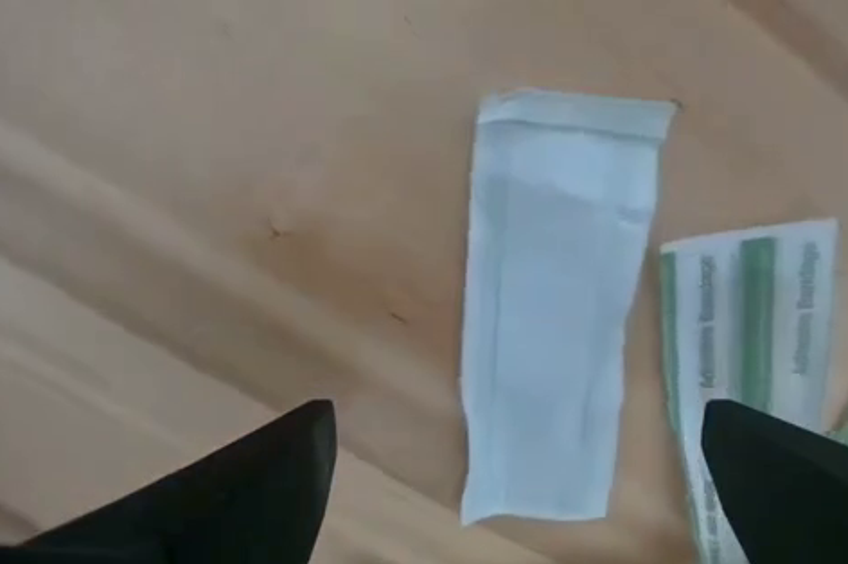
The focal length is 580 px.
The plain white packet at (566,146) — real length? Measure in metres.

close to 0.086 m

Set the gripper width for the plain white packet at (566,146): how wide is it? Measure in metres.

Approximately 0.031 m.

Estimate the distance between the camera and the long white strip packet at (746,279). Measure in metres.

0.113 m or so.

Any idea how far the plain white packet at (566,146) is from the long white strip packet at (746,279)? Measure in metres.

Just about 0.044 m.

